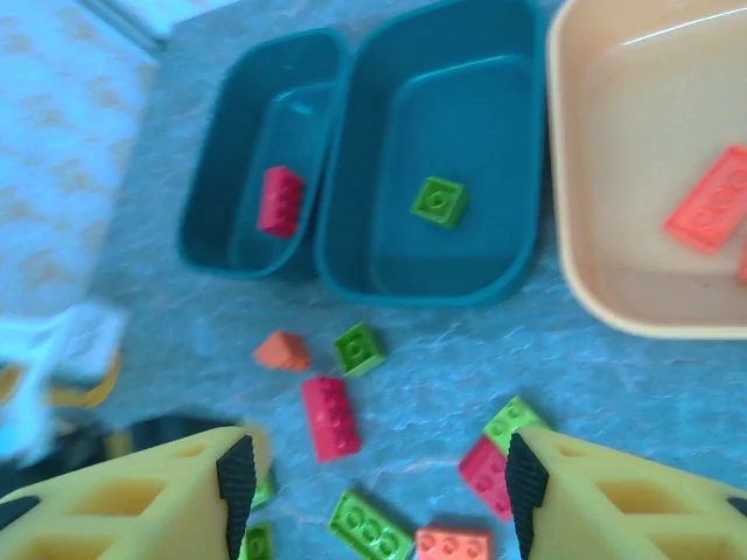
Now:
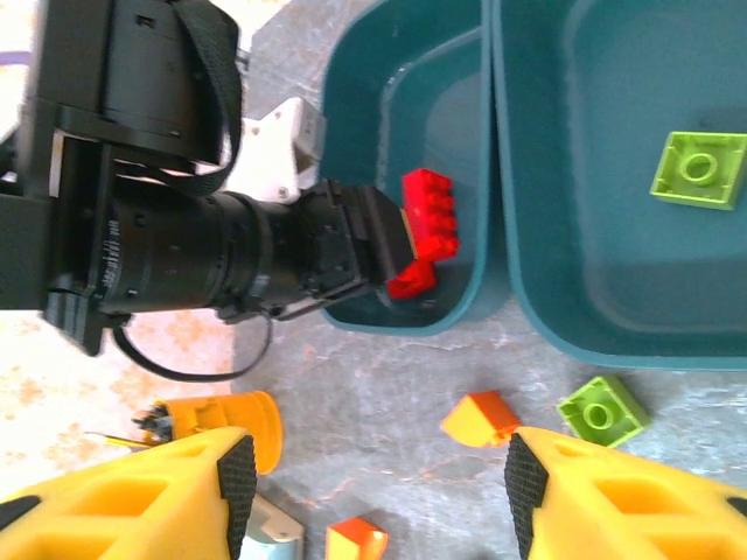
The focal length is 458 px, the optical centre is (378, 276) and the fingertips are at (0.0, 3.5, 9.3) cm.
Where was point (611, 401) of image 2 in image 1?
[364, 340]
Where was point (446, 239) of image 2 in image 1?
[288, 222]
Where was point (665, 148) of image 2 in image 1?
[422, 186]
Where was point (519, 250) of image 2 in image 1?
[326, 229]
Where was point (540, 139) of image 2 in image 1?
[358, 163]
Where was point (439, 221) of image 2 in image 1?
[286, 207]
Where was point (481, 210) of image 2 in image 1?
[307, 201]
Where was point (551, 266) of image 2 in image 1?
[345, 246]
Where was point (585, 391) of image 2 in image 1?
[350, 333]
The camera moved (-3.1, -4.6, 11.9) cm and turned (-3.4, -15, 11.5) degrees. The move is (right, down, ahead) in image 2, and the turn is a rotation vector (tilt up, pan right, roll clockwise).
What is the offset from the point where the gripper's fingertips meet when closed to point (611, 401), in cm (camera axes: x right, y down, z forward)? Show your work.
Match in image 1: (364, 340)
Lens distortion: small
With the camera's turn undone = (364, 340) rotated by (3.4, 15, -11.5) degrees = (496, 303)
Shift in x = 496 - 611 = -115 px
Pixels from centre = 496 - 378 = 118 px
Depth = (focal length · move right - pixels from centre · move ahead) / shift = (458 · (-3.1) - 118 · 11.9) / (-115) = (-1419.8 - 1404.2) / (-115) = -2824 / (-115) = 24.6 cm
Right of the camera ≈ 12.7 cm
Down from the camera ≈ 6.8 cm
From the fingertips = (right, down, depth) - fingertips = (12.7, 6.8, 24.6) - (0.0, 3.5, 9.3) = (12.7, 3.3, 15.3) cm
Between the fingers? no
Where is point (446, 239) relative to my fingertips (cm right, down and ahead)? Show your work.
Match in image 1: (288, 222)
Lens distortion: small
With the camera's turn undone = (288, 222) rotated by (3.4, 15, -11.5) degrees = (397, 203)
Shift in x = 397 - 446 = -49 px
Pixels from centre = 397 - 378 = 19 px
Depth = (focal length · move right - pixels from centre · move ahead) / shift = (458 · (-3.1) - 19 · 11.9) / (-49) = (-1419.8 - 226.1) / (-49) = -1645.9 / (-49) = 33.6 cm
Right of the camera = (x - centre x) · depth / focal length = (446 - 378) · 33.6 / 458 = 5.0 cm
Down from the camera = (y - centre y) · depth / focal length = (239 - 276) · 33.6 / 458 = -2.7 cm
From the fingertips = (right, down, depth) - fingertips = (5.0, -2.7, 33.6) - (0.0, 3.5, 9.3) = (5.0, -6.2, 24.3) cm
Between the fingers? no
